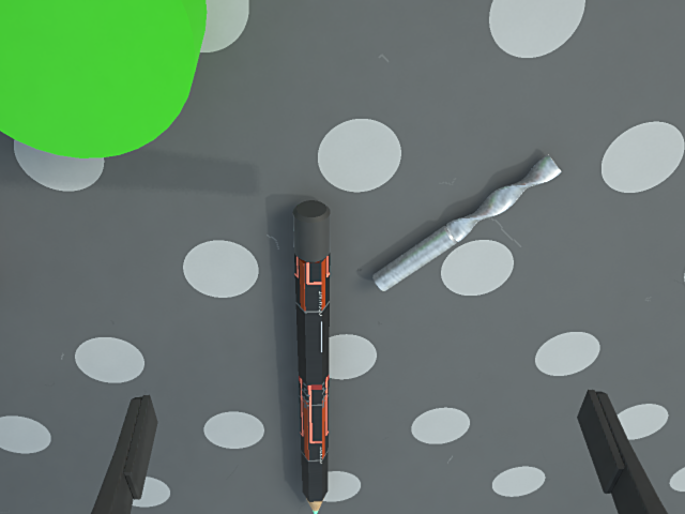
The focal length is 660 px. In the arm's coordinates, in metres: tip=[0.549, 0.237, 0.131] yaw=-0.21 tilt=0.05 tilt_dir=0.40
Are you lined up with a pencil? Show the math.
Pencil: at (313, 343)
Going straight down, the gripper lands at: (344, 216)
Gap right in the image ≈ -0.010 m
Gap up in the image ≈ -0.040 m
Image right, in the arm's axes = (cos(yaw), sin(yaw)) = (cos(-0.21), sin(-0.21)) = (0.978, -0.208)
Image up, in the arm's axes = (-sin(yaw), cos(yaw)) = (0.208, 0.978)
Move = gap right × image right + gap up × image up = -0.010 × (0.978, -0.208) + (-0.040) × (0.208, 0.978) = (-0.018, -0.037) m
New position = tip + move = (0.549, 0.237) + (-0.018, -0.037) = (0.531, 0.200) m
Length of the move = √((-0.018)² + (-0.037)²) = 0.041 m
Lined up (within 0.02 m)? 0.041 ≥ 0.02, so no
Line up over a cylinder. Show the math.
Cylinder: at (71, 67)
Going straight down, the gripper lands at: (344, 216)
Gap right in the image ≈ -0.055 m
Gap up in the image ≈ 0.056 m
Image right, in the arm's axes = (cos(yaw), sin(yaw)) = (cos(-0.21), sin(-0.21)) = (0.978, -0.208)
Image up, in the arm's axes = (-sin(yaw), cos(yaw)) = (0.208, 0.978)
Move = gap right × image right + gap up × image up = -0.055 × (0.978, -0.208) + 0.056 × (0.208, 0.978) = (-0.042, 0.066) m
New position = tip + move = (0.549, 0.237) + (-0.042, 0.066) = (0.507, 0.303) m
Length of the move = √((-0.042)² + 0.066²) = 0.078 m
Lined up to begin with (within 0.02 m)? 0.078 ≥ 0.02, so no
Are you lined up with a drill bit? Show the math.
Drill bit: at (461, 226)
Going straight down, the gripper lands at: (344, 216)
Gap right in the image ≈ 0.032 m
Gap up in the image ≈ -0.001 m
Image right, in the arm's axes = (cos(yaw), sin(yaw)) = (cos(-0.21), sin(-0.21)) = (0.978, -0.208)
Image up, in the arm's axes = (-sin(yaw), cos(yaw)) = (0.208, 0.978)
Move = gap right × image right + gap up × image up = 0.032 × (0.978, -0.208) + (-0.001) × (0.208, 0.978) = (0.031, -0.008) m
New position = tip + move = (0.549, 0.237) + (0.031, -0.008) = (0.580, 0.229) m
Length of the move = √(0.031² + (-0.008)²) = 0.032 m
Lined up (within 0.02 m)? 0.032 ≥ 0.02, so no
